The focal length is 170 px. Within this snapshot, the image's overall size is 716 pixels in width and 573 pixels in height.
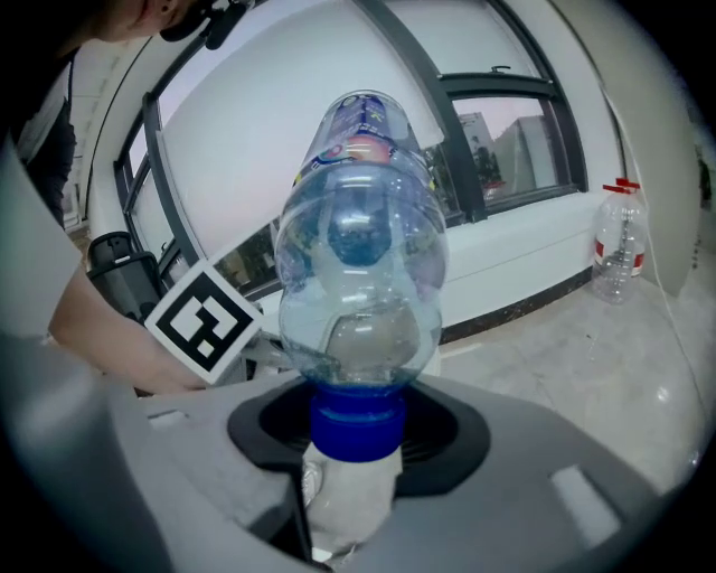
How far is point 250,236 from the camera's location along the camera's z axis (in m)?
0.89

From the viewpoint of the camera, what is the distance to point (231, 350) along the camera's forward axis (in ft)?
0.32

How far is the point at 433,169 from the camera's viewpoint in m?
0.69

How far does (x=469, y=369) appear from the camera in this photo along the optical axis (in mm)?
499

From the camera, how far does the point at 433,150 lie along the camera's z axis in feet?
2.12

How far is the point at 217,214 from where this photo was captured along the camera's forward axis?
0.82 metres

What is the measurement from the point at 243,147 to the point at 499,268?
1.31 meters

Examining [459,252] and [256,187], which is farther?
[256,187]

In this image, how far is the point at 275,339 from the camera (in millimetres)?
184

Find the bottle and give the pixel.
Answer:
[359, 280]

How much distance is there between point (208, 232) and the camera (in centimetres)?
87.4

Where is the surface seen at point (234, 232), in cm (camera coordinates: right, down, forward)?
(-76.9, -32.7, 87.1)

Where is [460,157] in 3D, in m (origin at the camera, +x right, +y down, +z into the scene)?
(0.413, -0.528, 0.534)

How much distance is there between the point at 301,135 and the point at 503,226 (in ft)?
3.17

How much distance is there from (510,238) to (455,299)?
0.28 m

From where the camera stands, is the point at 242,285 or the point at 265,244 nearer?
the point at 265,244

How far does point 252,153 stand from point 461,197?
1.08 metres

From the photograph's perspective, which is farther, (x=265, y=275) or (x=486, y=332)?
(x=265, y=275)
